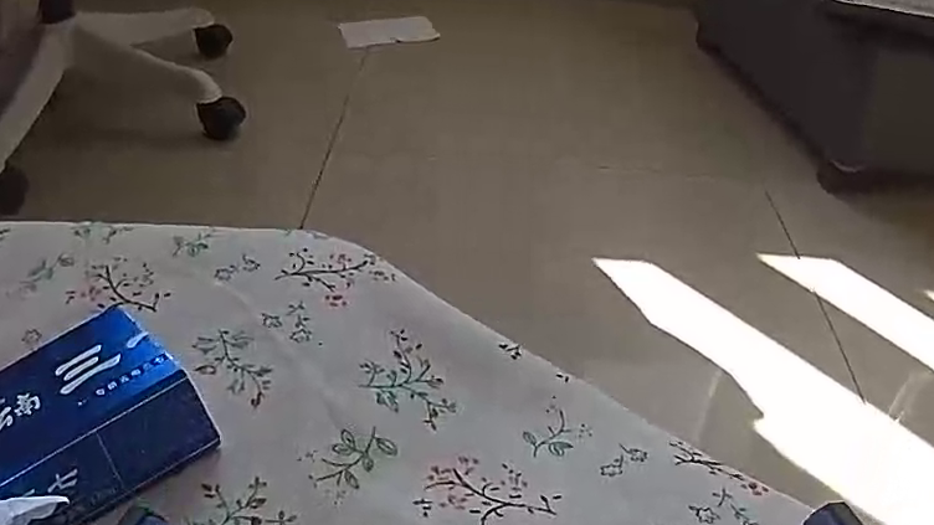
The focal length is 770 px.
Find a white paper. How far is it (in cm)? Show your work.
Pixel: (364, 32)
Edges: (342, 36), (434, 27)
Size in pixels = sqrt((434 - 342)**2 + (36 - 27)**2) = 92 px
Real size ~ 16.5 cm
Distance = focal length * real size / size in pixels = 770 * 16.5 / 92 = 138.1 cm
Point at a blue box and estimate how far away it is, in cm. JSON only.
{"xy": [95, 413], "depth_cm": 24.5}
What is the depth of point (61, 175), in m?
0.893
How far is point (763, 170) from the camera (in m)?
1.015
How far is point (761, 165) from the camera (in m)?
1.021
